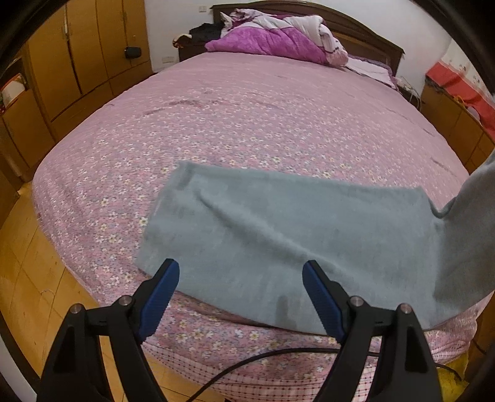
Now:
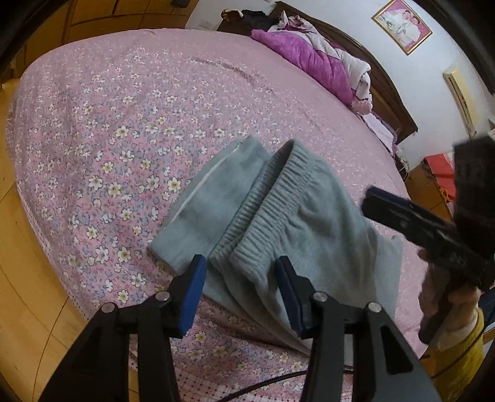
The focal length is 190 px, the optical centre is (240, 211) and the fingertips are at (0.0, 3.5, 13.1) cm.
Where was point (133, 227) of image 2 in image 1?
[127, 257]
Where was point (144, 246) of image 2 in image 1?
[136, 267]
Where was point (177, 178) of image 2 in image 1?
[144, 216]
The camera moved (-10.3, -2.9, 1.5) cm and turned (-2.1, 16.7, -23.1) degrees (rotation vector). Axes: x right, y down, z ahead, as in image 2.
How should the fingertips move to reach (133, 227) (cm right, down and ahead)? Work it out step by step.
Same point in image 1: (127, 257)
Lens distortion: too large to triangulate
Estimated depth ≈ 12.2 cm
Right of the camera ≈ -7.7 cm
Down from the camera ≈ 1.1 cm
Offset = (right, down, depth) − fingertips = (-7.7, 1.1, 12.2) − (0.0, 3.5, 13.1) = (-7.7, -2.4, -0.9) cm
Between the fingers? no
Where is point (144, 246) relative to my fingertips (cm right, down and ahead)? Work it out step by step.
Same point in image 1: (136, 267)
Lens distortion: too large to triangulate
Estimated depth ≈ 12.3 cm
Right of the camera ≈ -6.9 cm
Down from the camera ≈ 2.5 cm
Offset = (right, down, depth) − fingertips = (-6.9, 2.5, 12.3) − (0.0, 3.5, 13.1) = (-6.9, -1.0, -0.8) cm
Between the fingers? no
